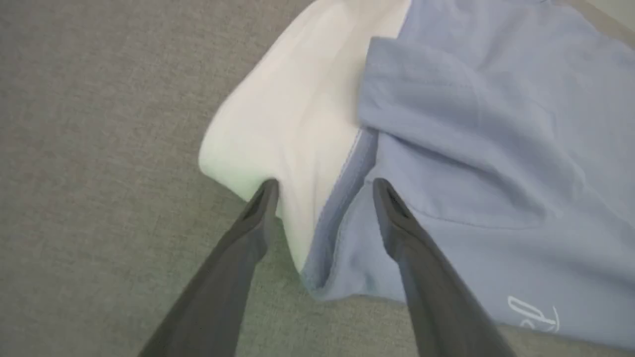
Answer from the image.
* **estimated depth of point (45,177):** 10.6 centimeters.
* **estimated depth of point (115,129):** 11.8 centimeters.
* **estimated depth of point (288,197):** 11.9 centimeters.
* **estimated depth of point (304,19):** 15.3 centimeters.
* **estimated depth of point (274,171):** 12.0 centimeters.
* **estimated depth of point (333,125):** 13.9 centimeters.
